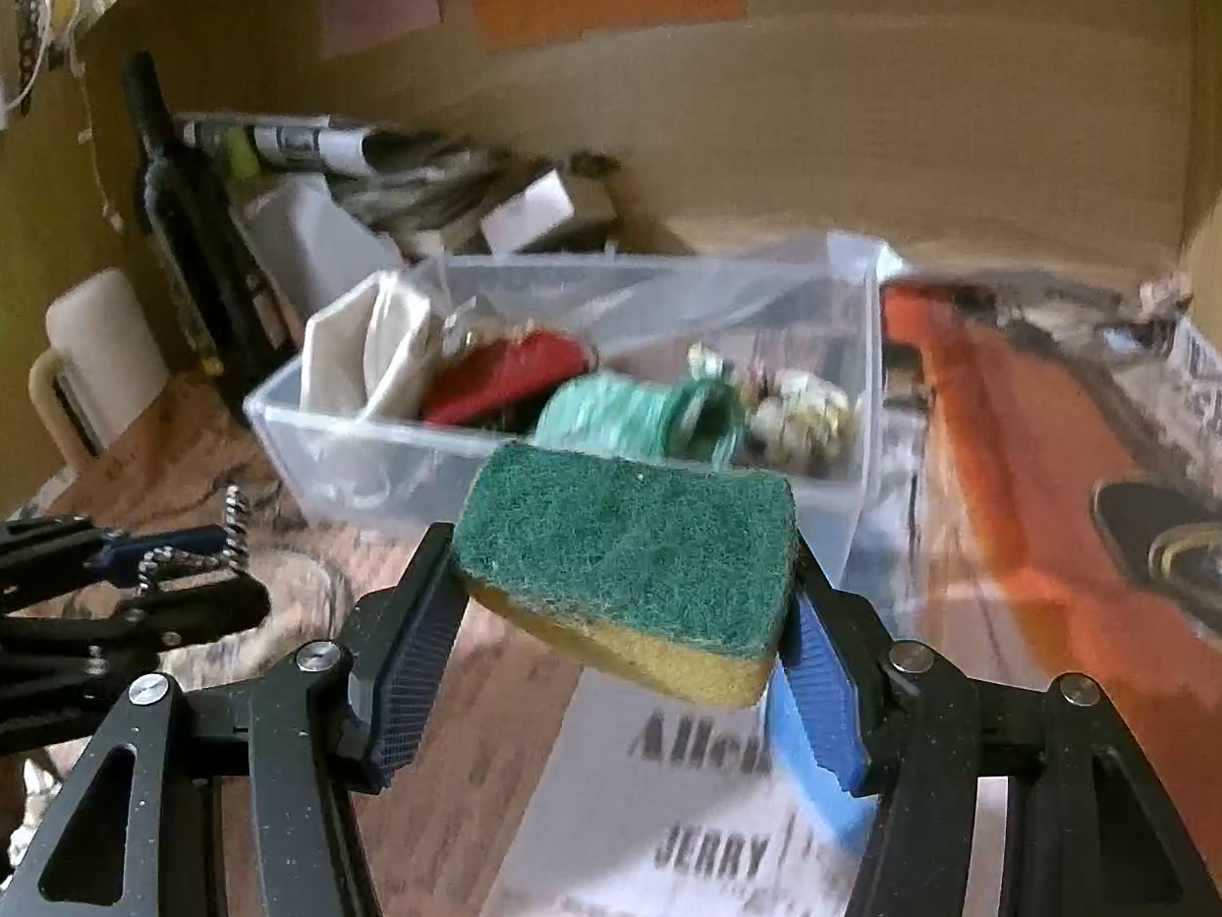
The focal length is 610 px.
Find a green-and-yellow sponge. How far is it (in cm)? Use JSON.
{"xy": [627, 555], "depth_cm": 10.2}
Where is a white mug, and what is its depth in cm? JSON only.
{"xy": [102, 350], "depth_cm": 32.7}
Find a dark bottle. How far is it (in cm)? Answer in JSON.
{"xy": [180, 211], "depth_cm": 32.3}
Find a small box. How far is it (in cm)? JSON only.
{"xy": [527, 211], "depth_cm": 40.1}
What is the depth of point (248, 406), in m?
0.240
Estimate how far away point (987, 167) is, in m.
0.327
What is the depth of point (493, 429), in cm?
25.8
